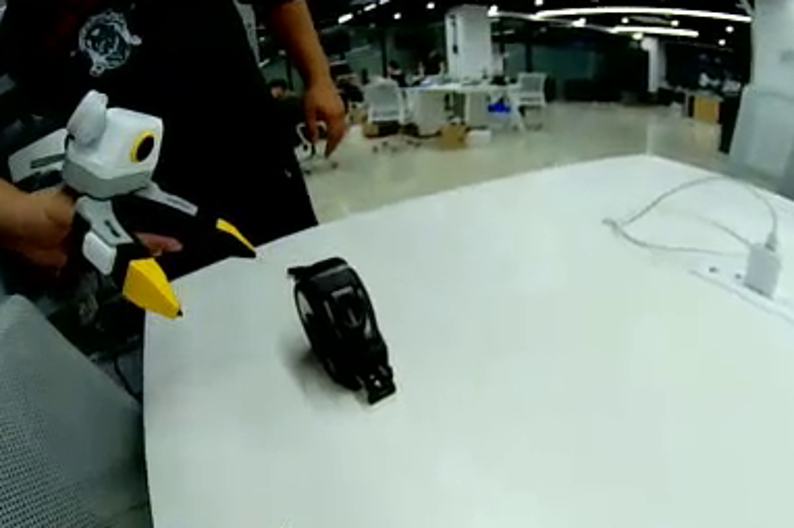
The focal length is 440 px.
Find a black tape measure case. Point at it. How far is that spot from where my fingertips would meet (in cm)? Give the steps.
Where the fingertips would meet: pixel (464, 526), depth ≈ 12.5 cm
Black tape measure case: pixel (333, 304), depth ≈ 30.9 cm
Forward = object depth − fingertip depth = 30.9 − 12.5 = 18.4 cm
Right of the fingertips ≈ -8.9 cm
Down from the fingertips ≈ -7.7 cm
Straight-line distance = √(forward² + right² + down²) = √(18.4² + (-8.9)² + (-7.7)²) = 21.8 cm
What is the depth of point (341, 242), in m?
0.549
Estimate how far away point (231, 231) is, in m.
0.333
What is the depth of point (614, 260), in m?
0.459
